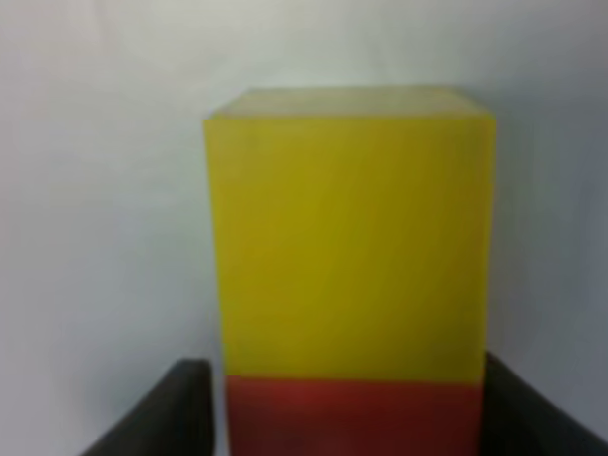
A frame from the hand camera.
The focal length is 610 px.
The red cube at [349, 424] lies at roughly 4.1 in from the camera.
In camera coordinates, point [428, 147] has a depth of 3.5 in.
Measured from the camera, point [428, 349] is 3.8 in away.
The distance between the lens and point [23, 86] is 4.7 in.
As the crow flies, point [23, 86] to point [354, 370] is 3.3 in.
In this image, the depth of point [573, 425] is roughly 3.8 in.
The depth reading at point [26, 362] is 5.4 in.
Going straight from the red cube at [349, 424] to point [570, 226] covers 2.4 in.
